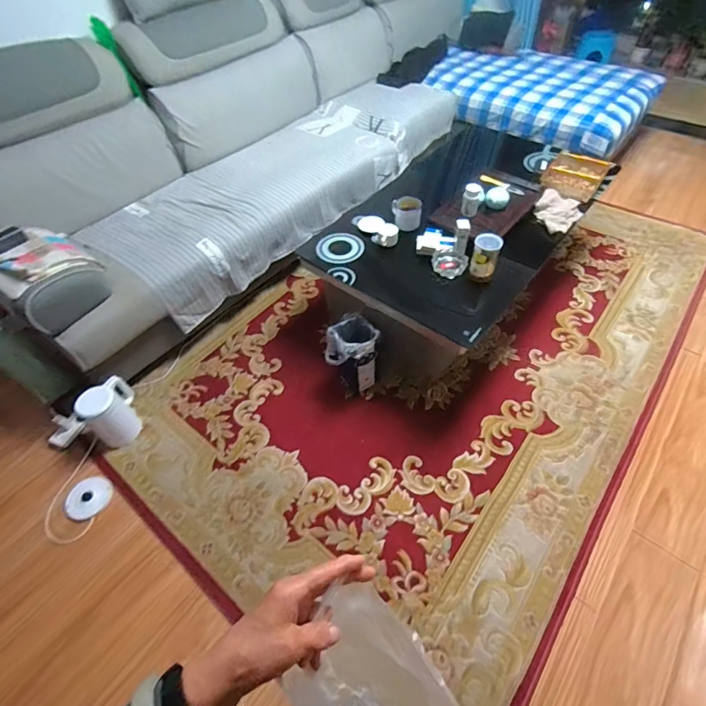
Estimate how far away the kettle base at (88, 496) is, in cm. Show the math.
Edge pixels: (65, 499), (111, 499)
Real size ≈ 16.4 cm
Size in the image = 111 - 65 = 46 px
Focal length ≈ 410 px
Distance = focal length * real size / size in the image = 410 * 16.4 / 46 = 146.2 cm
